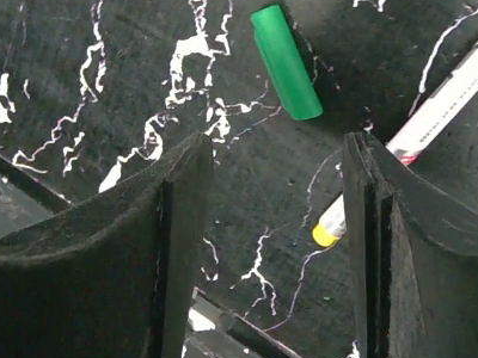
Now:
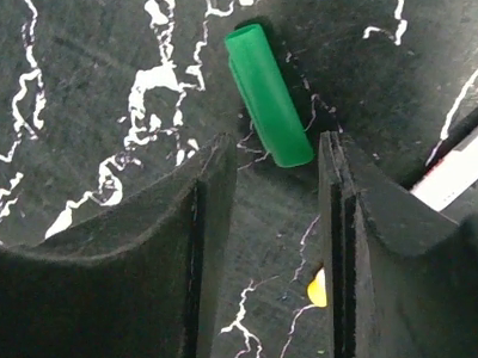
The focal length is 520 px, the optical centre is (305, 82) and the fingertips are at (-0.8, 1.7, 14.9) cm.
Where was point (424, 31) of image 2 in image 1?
out of view
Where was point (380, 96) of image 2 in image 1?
[368, 56]
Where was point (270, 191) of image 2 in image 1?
[282, 143]
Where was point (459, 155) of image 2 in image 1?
[432, 104]
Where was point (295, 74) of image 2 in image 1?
[301, 39]
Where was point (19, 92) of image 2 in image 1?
[86, 61]
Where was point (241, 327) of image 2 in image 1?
[258, 274]
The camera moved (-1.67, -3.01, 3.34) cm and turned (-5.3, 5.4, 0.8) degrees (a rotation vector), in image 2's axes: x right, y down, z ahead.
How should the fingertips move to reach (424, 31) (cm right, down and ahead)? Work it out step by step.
Same point in image 1: out of view, so can't triangulate
Depth by eye ≈ 13.7 cm
Right of the camera = (x − centre x) × depth / focal length = (424 − 305) × 13.7 / 520 = 3.1 cm
Down from the camera = (y − centre y) × depth / focal length = (31 − 82) × 13.7 / 520 = -1.3 cm
From the fingertips = (right, down, depth) − fingertips = (3.1, -1.3, 13.7) − (-0.8, 1.7, 14.9) = (3.9, -3.0, -1.2) cm
Between the fingers? no
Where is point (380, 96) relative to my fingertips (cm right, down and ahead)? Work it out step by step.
Same point in image 1: (368, 56)
Lens distortion: small
Corrected for the turn = (368, 56) rotated by (5.3, -5.4, -0.8) degrees = (318, 7)
Parallax in y = 7 − 96 = -89 px
Pixels from centre = 7 − 82 = -75 px
Depth = (focal length × move down − pixels from centre × move ahead) / parallax = (520 × (-3.01) − (-75) × 3.34) / (-89) = (-1565.2 − (-250.5)) / (-89) = -1314.7 / (-89) = 14.8 cm
Right of the camera = (x − centre x) × depth / focal length = (380 − 305) × 14.8 / 520 = 2.1 cm
Down from the camera = (y − centre y) × depth / focal length = (96 − 82) × 14.8 / 520 = 0.4 cm
From the fingertips = (right, down, depth) − fingertips = (2.1, 0.4, 14.8) − (-0.8, 1.7, 14.9) = (2.9, -1.3, -0.1) cm
Between the fingers? maybe
